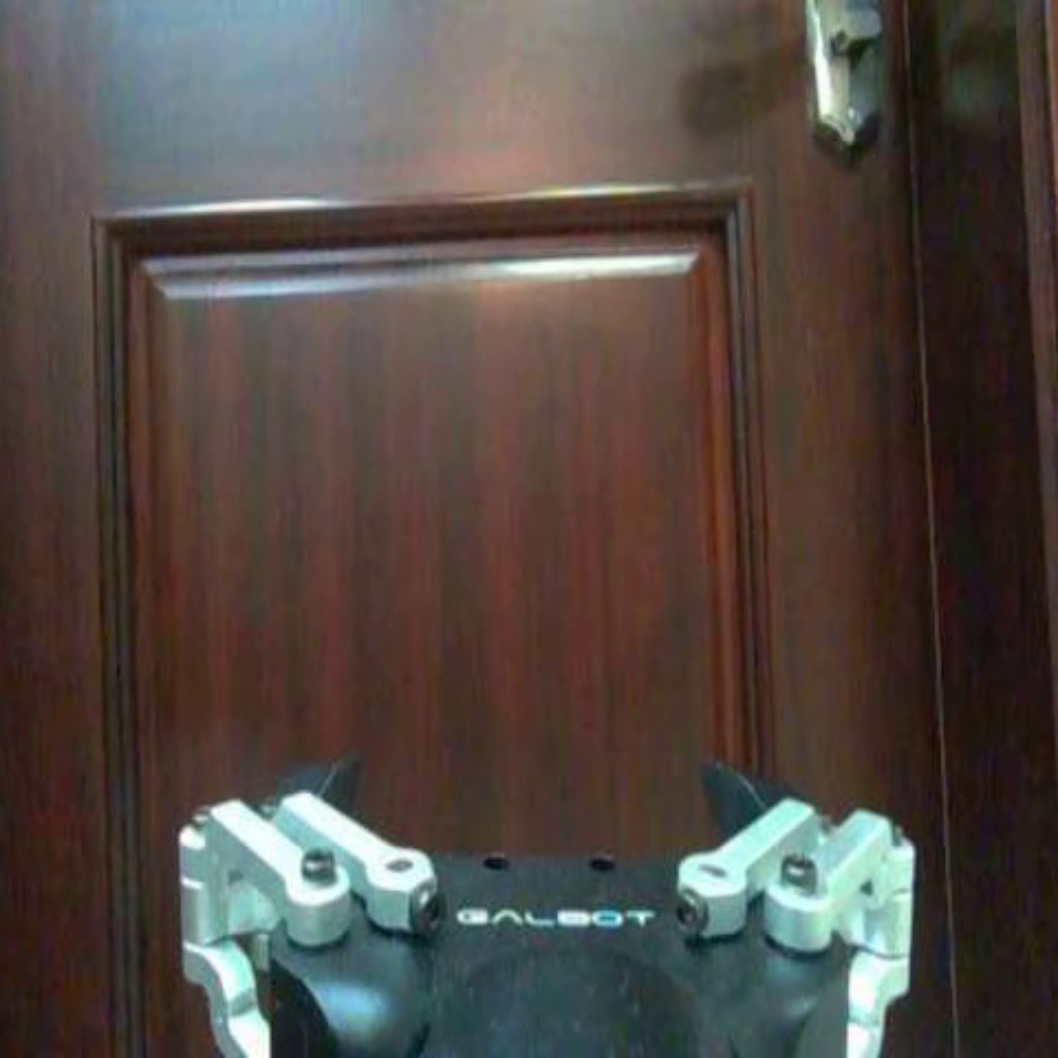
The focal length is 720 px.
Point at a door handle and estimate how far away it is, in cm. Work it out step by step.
Location: (851, 71)
Opposite edges: (812, 74), (880, 74)
Size in pixels = 880 - 812 = 68 px
True size ≈ 4.6 cm
Distance = focal length * true size / size in pixels = 720 * 4.6 / 68 = 48.7 cm
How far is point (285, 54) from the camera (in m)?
0.481
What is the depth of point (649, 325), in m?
0.488
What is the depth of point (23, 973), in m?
0.455
